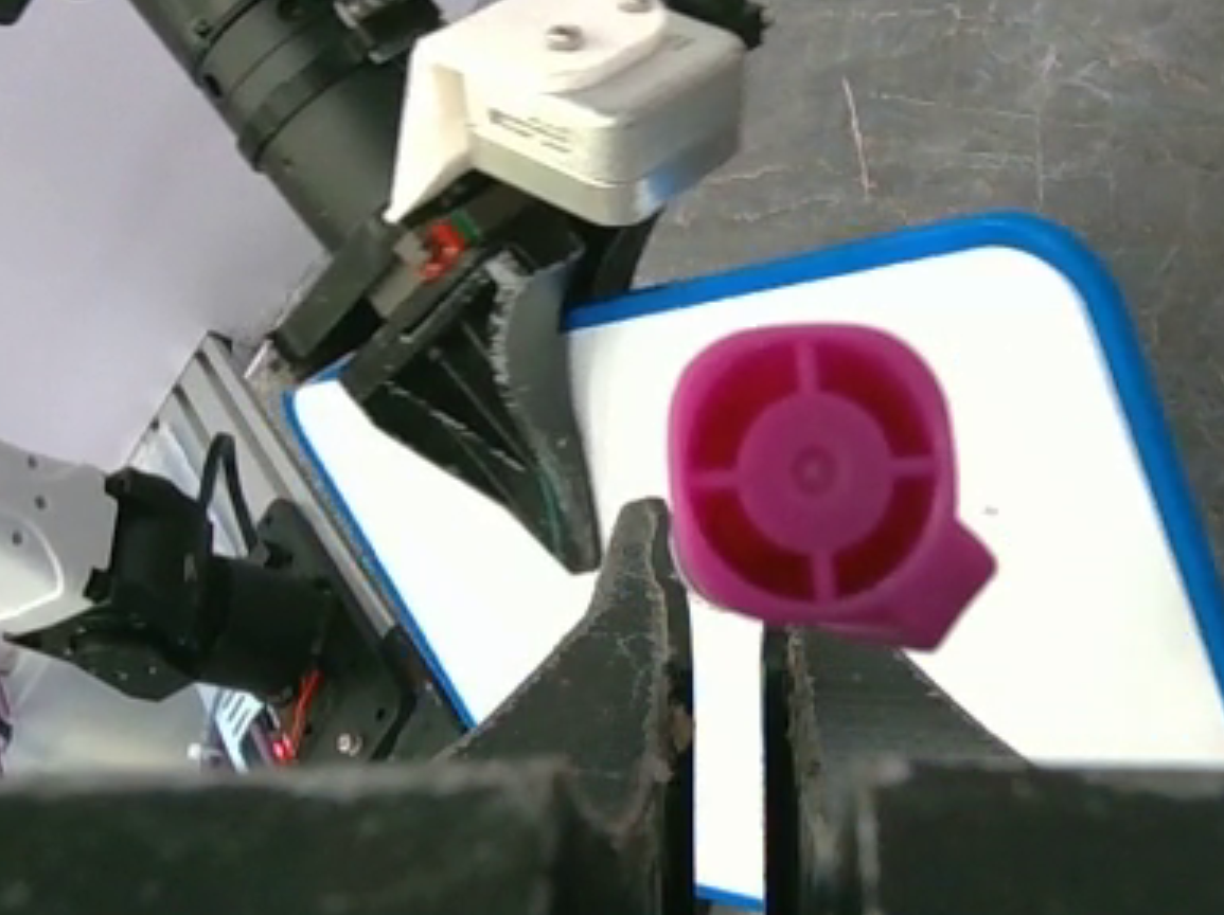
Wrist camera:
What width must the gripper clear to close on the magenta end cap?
1.9 centimetres wide.
